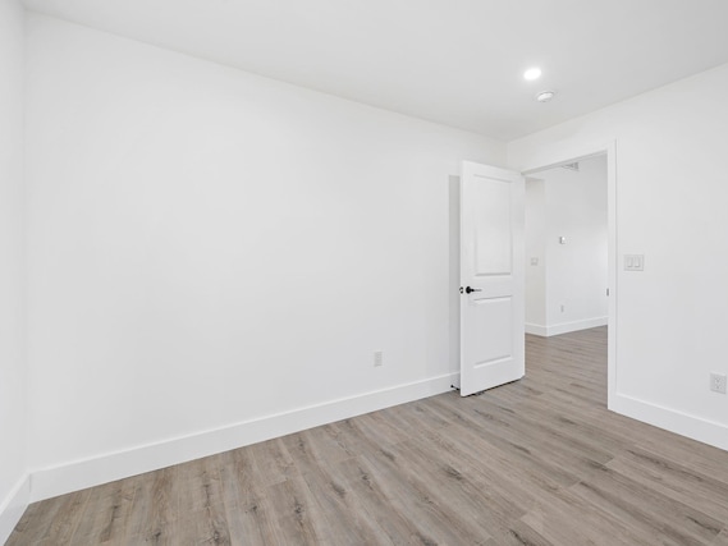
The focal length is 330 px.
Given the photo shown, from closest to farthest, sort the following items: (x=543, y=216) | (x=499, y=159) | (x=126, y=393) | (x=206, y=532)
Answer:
(x=206, y=532)
(x=126, y=393)
(x=499, y=159)
(x=543, y=216)

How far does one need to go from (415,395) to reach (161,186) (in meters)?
2.50

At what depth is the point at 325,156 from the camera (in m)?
2.57

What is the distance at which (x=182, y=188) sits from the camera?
212cm

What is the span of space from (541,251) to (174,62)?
522 cm

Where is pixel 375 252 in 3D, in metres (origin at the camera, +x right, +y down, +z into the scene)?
(0.11, -0.17, 2.78)

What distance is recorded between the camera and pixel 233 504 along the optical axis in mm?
1708

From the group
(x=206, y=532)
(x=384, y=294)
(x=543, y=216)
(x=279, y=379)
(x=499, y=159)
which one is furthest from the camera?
(x=543, y=216)

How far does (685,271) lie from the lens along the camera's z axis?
2269 mm

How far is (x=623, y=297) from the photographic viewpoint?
8.52 ft

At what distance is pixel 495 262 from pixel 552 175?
3.28 meters

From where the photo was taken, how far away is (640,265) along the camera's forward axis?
249 centimetres

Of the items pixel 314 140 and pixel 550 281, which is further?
pixel 550 281

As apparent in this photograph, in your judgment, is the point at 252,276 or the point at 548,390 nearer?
the point at 252,276

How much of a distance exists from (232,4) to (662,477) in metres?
3.46

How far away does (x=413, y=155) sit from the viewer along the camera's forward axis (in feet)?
9.71

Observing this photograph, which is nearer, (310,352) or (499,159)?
(310,352)

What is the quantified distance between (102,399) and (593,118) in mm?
4131

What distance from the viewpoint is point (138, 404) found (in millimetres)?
2005

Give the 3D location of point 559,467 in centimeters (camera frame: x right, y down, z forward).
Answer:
(117, 116, 191)

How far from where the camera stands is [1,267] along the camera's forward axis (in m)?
1.55

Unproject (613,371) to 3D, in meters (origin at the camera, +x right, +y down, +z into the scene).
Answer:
(2.08, 0.82, 2.65)

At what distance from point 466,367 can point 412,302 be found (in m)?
0.78
